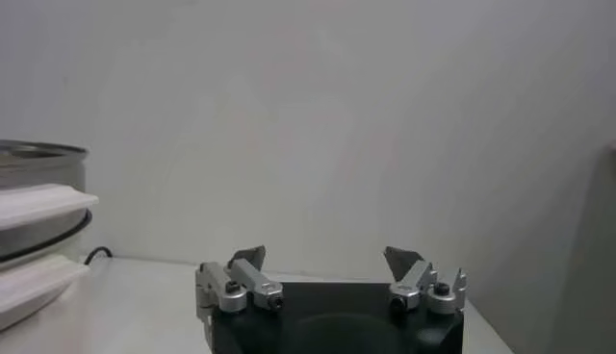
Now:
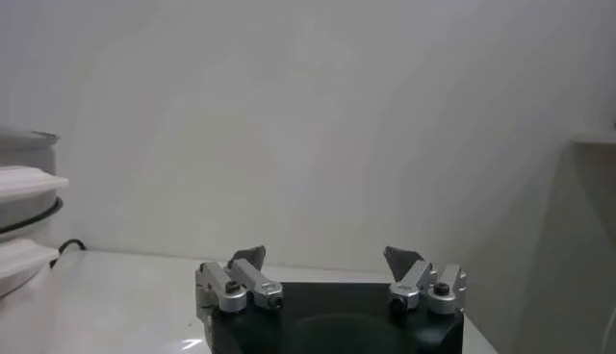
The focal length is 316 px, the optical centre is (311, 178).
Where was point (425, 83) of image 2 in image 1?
[449, 89]
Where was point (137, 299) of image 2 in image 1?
[161, 308]
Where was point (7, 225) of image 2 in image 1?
[41, 242]
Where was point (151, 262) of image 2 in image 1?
[174, 270]
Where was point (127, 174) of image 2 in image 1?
[151, 183]
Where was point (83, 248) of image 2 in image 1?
[110, 255]
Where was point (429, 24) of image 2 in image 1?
[453, 29]
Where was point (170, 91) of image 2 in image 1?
[192, 102]
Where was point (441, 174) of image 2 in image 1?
[465, 183]
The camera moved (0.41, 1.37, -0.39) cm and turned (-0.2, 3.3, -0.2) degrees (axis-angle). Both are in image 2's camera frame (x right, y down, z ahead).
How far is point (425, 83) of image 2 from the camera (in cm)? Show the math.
Same point in image 1: (449, 89)
Lens distortion: small
With the camera's turn undone = (449, 89) rotated by (0.2, -3.3, 0.2) degrees = (428, 90)
Parallax in y = 90 - 83 = 7 px, too small to triangulate
Estimated depth ≈ 55.1 cm
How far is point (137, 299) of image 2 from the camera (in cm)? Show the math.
Same point in image 1: (161, 308)
Lens distortion: small
With the camera's turn undone = (161, 308) rotated by (0.2, -3.3, 0.2) degrees = (138, 310)
Parallax in y = 310 - 299 = 11 px
Pixels from centre = 310 - 178 = 132 px
Depth = (focal length × move down - pixels from centre × move ahead) / parallax = (316 × 1.37 - 132 × (-0.39)) / 11 = (432.92 - (-51.48)) / 11 = 484.4 / 11 = 44.0 cm
